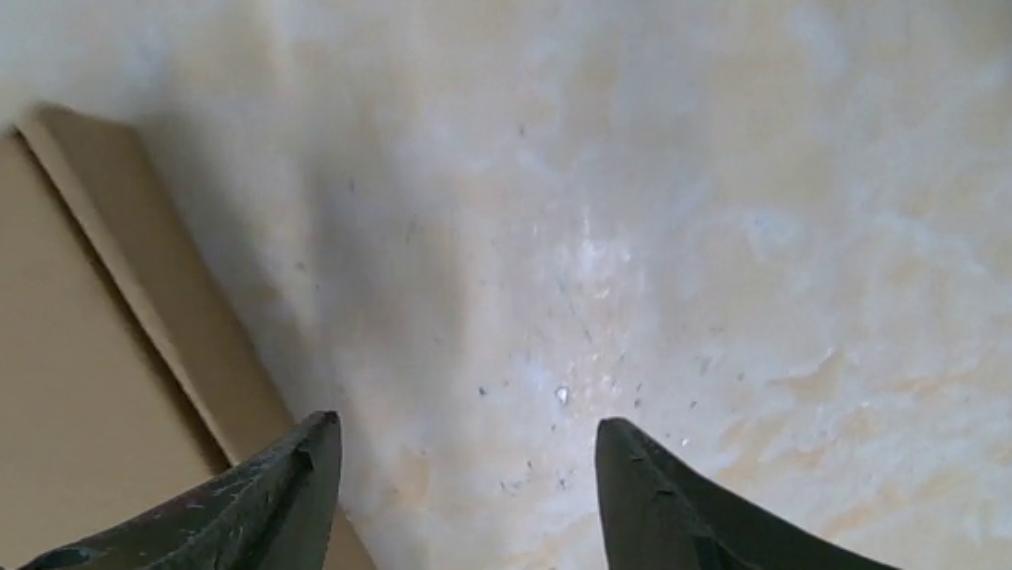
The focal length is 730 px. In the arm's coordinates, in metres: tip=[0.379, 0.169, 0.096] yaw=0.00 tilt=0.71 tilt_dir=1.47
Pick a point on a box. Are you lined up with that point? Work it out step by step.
Box: at (78, 376)
Spot straight below the gripper: (440, 359)
Error right in the picture ~ -0.083 m
Error up in the picture ~ 0.009 m (measured in the arm's xy plane; from this camera angle, the point appears below the landing spot)
Picture right, in the arm's axes = (cos(yaw), sin(yaw)) = (cos(0.00), sin(0.00)) = (1.000, 0.000)
Picture up, in the arm's axes = (-sin(yaw), cos(yaw)) = (0.000, 1.000)
Move = error right * picture right + error up * picture up = -0.083 * (1.000, 0.000) + 0.009 * (0.000, 1.000) = (-0.083, 0.009) m
Goal = tip + move = (0.379, 0.169) + (-0.083, 0.009) = (0.296, 0.178) m
Distance to move = sqrt((-0.083)**2 + 0.009**2) = 0.083 m
Lined up (within 0.02 m)? 0.083 >= 0.02, so no
